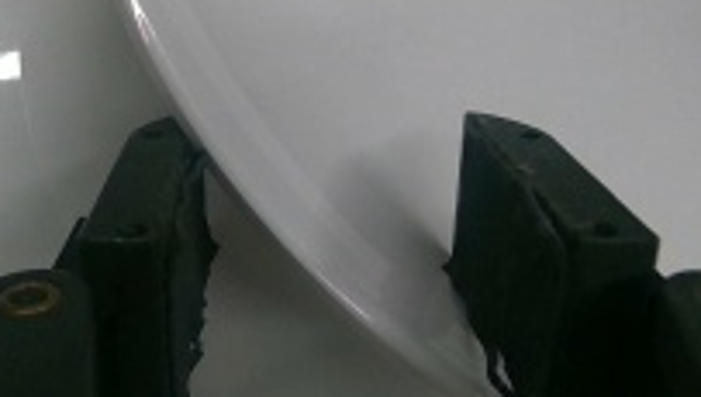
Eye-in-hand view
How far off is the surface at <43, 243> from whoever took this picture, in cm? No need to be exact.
The camera is 10 cm from the surface at <43, 243>.
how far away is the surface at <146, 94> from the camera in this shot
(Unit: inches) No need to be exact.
4 in from the camera.
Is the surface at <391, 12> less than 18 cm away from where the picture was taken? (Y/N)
Y
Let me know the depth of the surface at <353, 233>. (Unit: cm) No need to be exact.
10 cm from the camera.
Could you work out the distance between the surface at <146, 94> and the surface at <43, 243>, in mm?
Around 28 mm.
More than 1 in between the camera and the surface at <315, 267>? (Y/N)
Y
